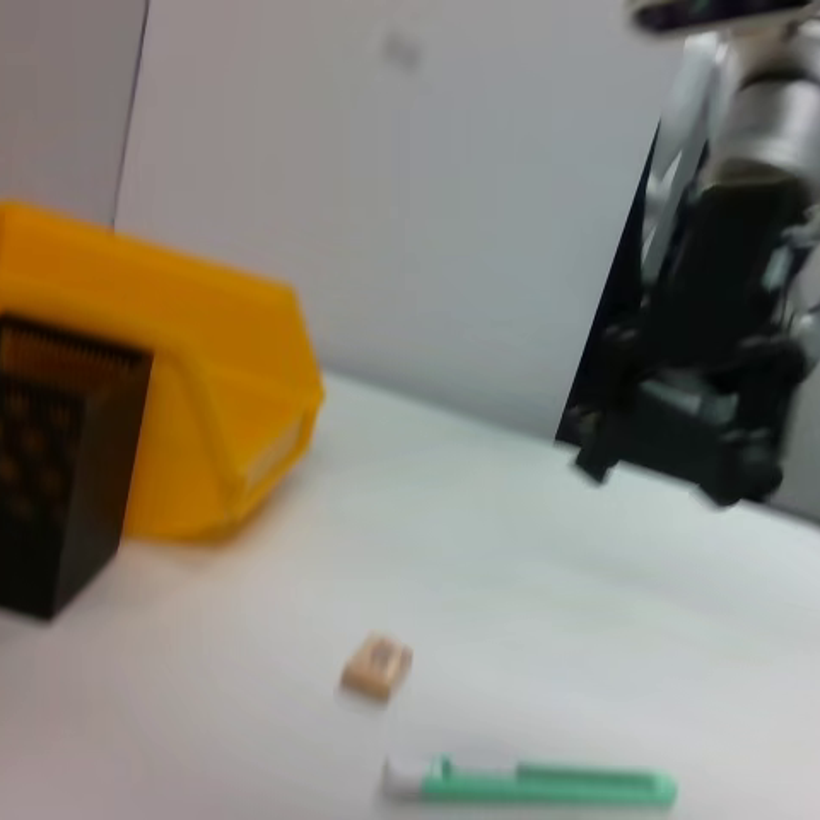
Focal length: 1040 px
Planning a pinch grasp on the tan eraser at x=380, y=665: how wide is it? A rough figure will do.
23 mm
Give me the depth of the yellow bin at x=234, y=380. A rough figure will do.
607 mm
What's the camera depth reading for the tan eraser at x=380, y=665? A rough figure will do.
449 mm
